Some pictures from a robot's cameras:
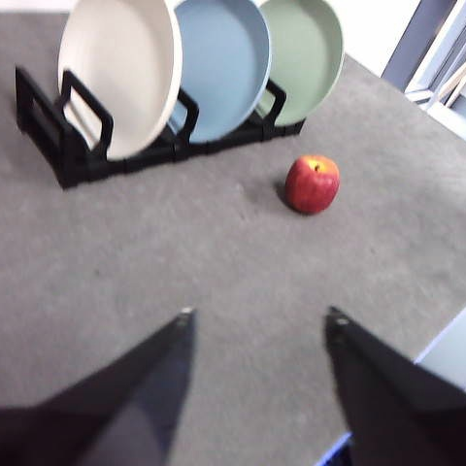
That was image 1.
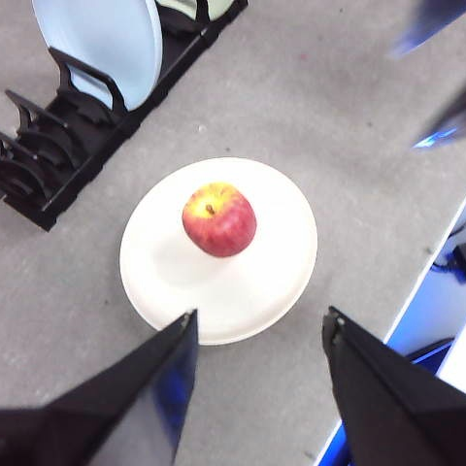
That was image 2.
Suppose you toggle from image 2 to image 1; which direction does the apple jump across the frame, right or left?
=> right
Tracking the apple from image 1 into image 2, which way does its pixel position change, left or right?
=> left
